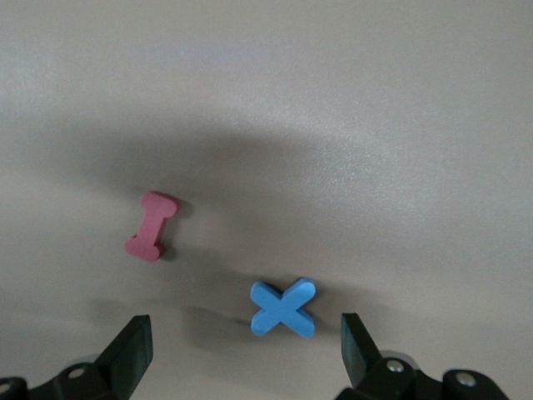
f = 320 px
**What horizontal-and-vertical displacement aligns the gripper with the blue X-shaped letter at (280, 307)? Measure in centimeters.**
Relative to where the gripper currently aims, the blue X-shaped letter at (280, 307) lies 1.6 centimetres to the right and 1.0 centimetres up.

